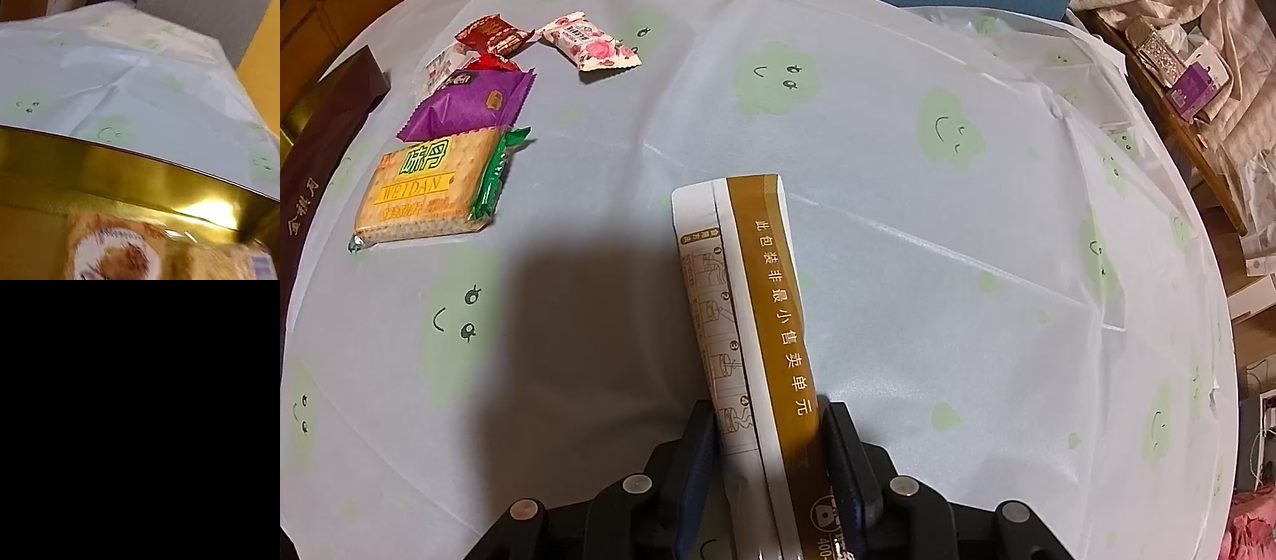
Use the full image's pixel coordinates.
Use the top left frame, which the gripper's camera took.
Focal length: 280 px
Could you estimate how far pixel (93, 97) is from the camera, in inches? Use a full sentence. Pixel (93, 97) sits 12.8 inches from the camera.
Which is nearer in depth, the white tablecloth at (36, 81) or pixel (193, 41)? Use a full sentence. Looking at the white tablecloth at (36, 81) and pixel (193, 41), what sits nearer the lens is the white tablecloth at (36, 81).
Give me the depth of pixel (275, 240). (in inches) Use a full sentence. In camera coordinates, pixel (275, 240) has a depth of 7.9 inches.
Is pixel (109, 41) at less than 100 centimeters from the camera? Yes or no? yes
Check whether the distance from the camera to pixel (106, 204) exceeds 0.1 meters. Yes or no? yes
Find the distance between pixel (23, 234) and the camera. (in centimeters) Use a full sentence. The distance between the lens and pixel (23, 234) is 17.8 centimeters.
